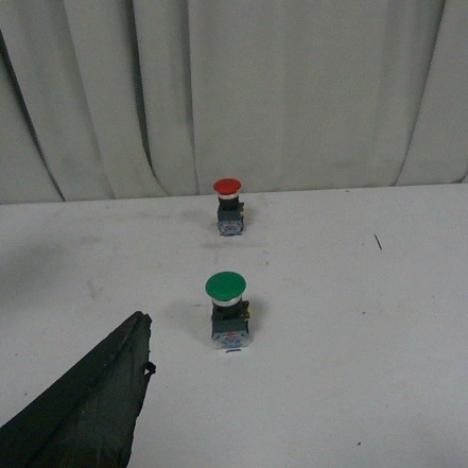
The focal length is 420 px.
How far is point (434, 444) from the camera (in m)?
0.337
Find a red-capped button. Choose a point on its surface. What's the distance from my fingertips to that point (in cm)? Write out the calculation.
Where the fingertips would meet: at (304, 313), depth ≈ 10.0 cm
Red-capped button: at (226, 186), depth ≈ 58.0 cm
Forward = object depth − fingertip depth = 58.0 − 10.0 = 48.0 cm
Right of the fingertips ≈ -6.9 cm
Down from the fingertips ≈ -6.7 cm
Straight-line distance = √(forward² + right² + down²) = √(48.0² + (-6.9)² + (-6.7)²) = 49.0 cm
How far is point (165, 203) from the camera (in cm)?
69.6
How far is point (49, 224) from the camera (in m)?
0.648
